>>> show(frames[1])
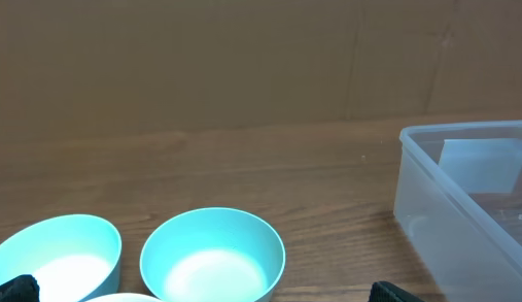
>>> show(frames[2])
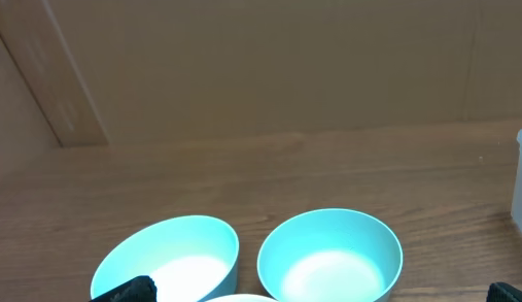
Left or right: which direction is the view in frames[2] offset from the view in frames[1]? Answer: Left.
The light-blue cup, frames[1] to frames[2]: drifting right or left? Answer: Right.
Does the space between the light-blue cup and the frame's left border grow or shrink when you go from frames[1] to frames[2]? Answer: Grow.
